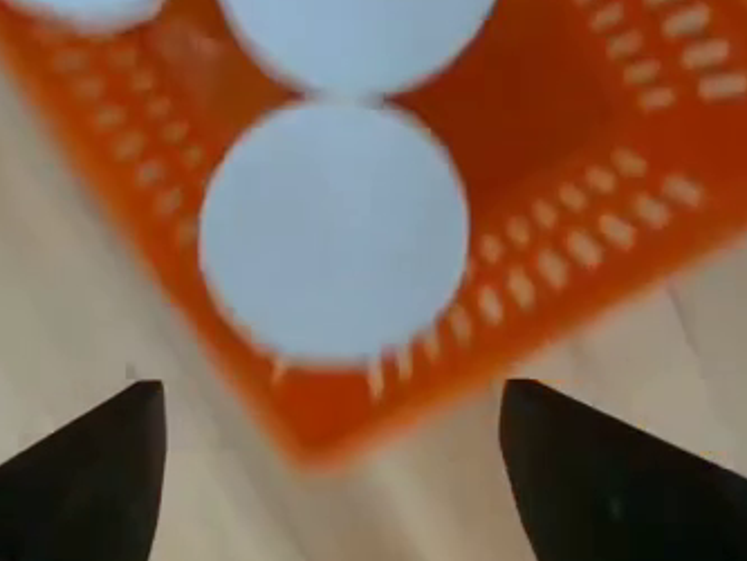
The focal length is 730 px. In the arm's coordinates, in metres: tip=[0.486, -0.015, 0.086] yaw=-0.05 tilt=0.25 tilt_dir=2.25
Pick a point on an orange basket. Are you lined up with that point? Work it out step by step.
Orange basket: pixel (635, 115)
Going straight down, the gripper lands at: (350, 380)
Error right in the image ≈ 0.061 m
Error up in the image ≈ 0.048 m
Image right, in the arm's axes = (cos(yaw), sin(yaw)) = (cos(-0.05), sin(-0.05)) = (0.999, -0.050)
Image up, in the arm's axes = (-sin(yaw), cos(yaw)) = (0.050, 0.999)
Move = error right × image right + error up × image up = 0.061 × (0.999, -0.050) + 0.048 × (0.050, 0.999) = (0.063, 0.045) m
Goal = tip + move = (0.486, -0.015) + (0.063, 0.045) = (0.549, 0.030) m
Length of the move = √(0.063² + 0.045²) = 0.077 m
Lined up (within 0.02 m)? 0.077 ≥ 0.02, so no
